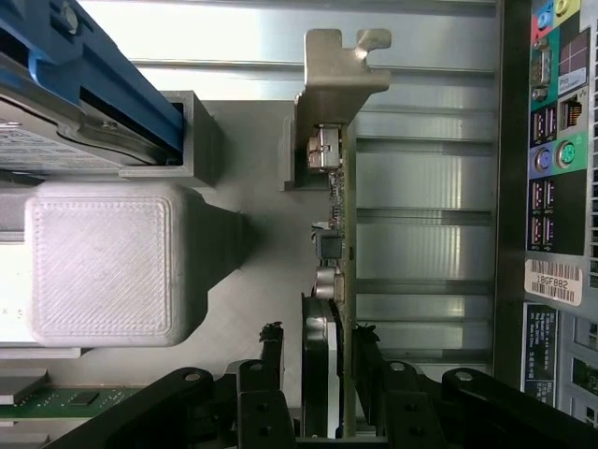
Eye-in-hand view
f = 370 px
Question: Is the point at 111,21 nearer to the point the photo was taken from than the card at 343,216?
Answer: No.

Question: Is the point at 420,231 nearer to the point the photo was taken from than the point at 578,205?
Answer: No.

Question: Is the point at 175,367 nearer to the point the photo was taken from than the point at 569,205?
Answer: No.

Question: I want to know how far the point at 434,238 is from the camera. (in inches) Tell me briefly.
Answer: About 8.2 inches.

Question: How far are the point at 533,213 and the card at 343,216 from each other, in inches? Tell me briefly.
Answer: The distance is about 4.6 inches.

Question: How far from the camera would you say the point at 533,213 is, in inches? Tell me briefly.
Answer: Its depth is about 7.3 inches.

